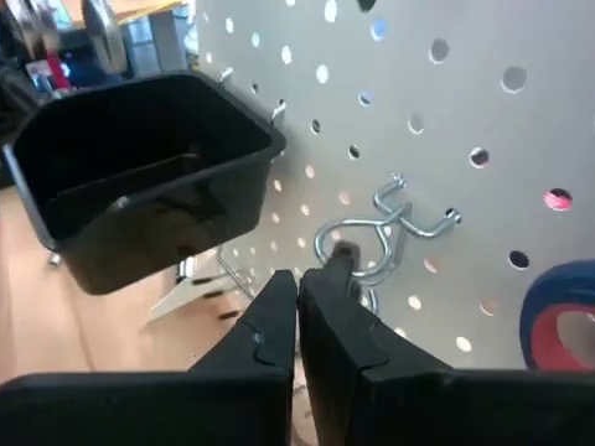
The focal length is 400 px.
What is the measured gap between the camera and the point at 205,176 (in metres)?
0.169

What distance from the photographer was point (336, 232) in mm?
205

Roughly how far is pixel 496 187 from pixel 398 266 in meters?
0.059

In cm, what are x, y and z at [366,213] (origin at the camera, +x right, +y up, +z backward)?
(3.1, 0.4, -18.4)

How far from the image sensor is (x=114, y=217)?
152mm

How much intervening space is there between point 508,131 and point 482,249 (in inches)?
1.60

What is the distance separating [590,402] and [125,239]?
0.523 ft

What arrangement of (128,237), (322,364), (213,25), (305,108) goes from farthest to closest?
(213,25)
(305,108)
(128,237)
(322,364)

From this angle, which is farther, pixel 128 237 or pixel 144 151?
pixel 144 151

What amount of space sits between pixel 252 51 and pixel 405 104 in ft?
0.333

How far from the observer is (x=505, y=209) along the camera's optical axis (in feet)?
0.421

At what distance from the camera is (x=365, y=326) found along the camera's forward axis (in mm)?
74

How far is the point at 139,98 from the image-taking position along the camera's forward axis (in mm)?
223

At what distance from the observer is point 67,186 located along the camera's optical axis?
21.3 centimetres

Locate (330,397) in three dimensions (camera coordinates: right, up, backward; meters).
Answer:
(0.006, -0.032, -0.075)

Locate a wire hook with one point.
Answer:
(393, 223)

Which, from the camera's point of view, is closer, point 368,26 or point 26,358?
point 368,26

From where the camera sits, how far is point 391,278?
0.597ft
